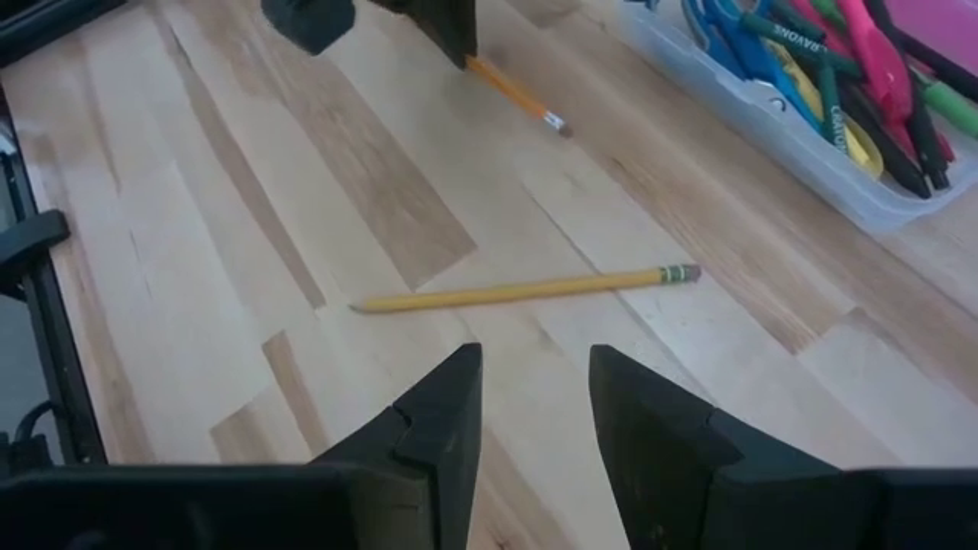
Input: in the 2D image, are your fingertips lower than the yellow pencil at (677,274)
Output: Yes
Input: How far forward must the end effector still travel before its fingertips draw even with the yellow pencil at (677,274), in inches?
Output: About 5.9 inches
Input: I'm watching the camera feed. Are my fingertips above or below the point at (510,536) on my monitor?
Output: Above
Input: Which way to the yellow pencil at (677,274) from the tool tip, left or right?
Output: Right
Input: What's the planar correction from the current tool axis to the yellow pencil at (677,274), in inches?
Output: Right 3.5 inches, down 1.3 inches
